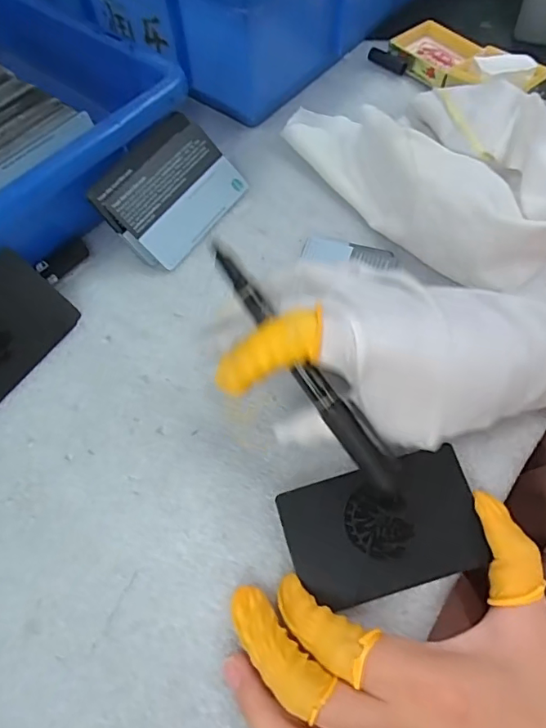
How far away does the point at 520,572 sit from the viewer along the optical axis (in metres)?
0.209

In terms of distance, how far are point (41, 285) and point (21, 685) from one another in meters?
0.194

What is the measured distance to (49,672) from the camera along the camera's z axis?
0.701ft

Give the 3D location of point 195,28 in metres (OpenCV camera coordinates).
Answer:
(-0.049, -0.213, 0.325)

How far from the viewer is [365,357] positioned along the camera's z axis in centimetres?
20.0

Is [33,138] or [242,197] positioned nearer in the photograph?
[33,138]

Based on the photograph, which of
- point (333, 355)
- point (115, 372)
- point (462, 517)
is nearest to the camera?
point (333, 355)

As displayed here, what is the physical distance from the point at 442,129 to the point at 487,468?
0.214 m

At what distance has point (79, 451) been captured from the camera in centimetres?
26.1

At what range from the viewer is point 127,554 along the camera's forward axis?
23.6 cm

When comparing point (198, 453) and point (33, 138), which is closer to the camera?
point (198, 453)

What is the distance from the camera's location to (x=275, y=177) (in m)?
0.349

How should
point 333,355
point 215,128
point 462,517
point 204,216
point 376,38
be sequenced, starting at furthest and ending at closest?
point 376,38, point 215,128, point 204,216, point 462,517, point 333,355

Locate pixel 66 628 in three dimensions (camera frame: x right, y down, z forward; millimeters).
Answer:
(-90, 115, 222)

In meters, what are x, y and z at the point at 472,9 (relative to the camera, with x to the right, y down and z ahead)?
(0.179, -0.318, 0.459)

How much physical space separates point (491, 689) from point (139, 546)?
15.5 cm

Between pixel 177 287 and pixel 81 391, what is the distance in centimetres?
8.3

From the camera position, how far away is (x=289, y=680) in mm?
192

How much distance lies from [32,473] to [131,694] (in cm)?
11.2

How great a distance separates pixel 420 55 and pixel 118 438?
1.212 feet

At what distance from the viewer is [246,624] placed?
0.208 metres

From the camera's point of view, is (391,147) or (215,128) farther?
(215,128)

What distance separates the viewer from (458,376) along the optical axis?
0.206 meters
